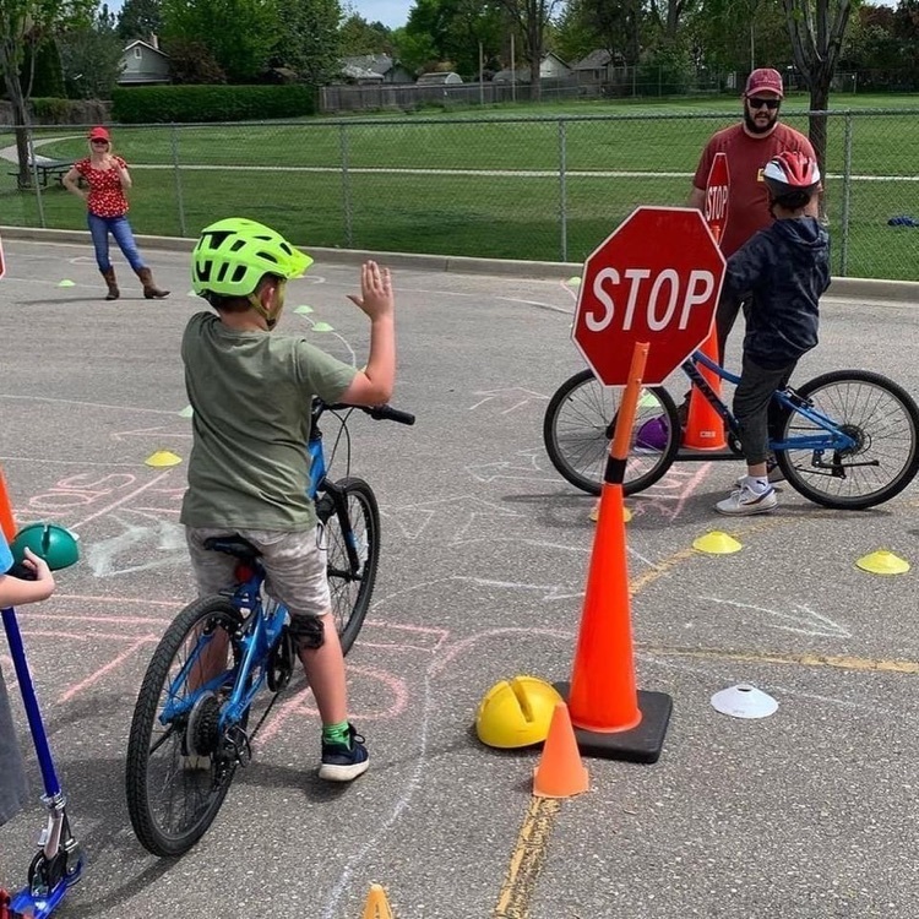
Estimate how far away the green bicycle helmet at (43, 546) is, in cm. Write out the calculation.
Opposite edges: (10, 547), (80, 547)
True span parallel to the image plane ≈ 31.4 cm
Span in the image = 80 - 10 = 70 px
Focal length ≈ 1090 px
Distance = focal length × true span / span in the image = 1090 × 31.4 / 70 = 488.9 cm
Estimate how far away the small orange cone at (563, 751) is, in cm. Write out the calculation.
Opposite edges: (557, 705), (585, 792)
True span parallel to the image plane ≈ 27.4 cm
Span in the image = √((585 - 557)² + (792 - 705)²) = 91 px
Distance = focal length × true span / span in the image = 1090 × 27.4 / 91 = 328.2 cm
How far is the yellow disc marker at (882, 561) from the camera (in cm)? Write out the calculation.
Opposite edges: (856, 561), (909, 565)
True span parallel to the image plane ≈ 23.9 cm
Span in the image = √((909 - 856)² + (565 - 561)²) = 53 px
Distance = focal length × true span / span in the image = 1090 × 23.9 / 53 = 491.5 cm
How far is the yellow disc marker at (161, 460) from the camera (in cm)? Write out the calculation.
Opposite edges: (144, 461), (182, 461)
True span parallel to the image plane ≈ 23.0 cm
Span in the image = 182 - 144 = 38 px
Distance = focal length × true span / span in the image = 1090 × 23.0 / 38 = 659.7 cm
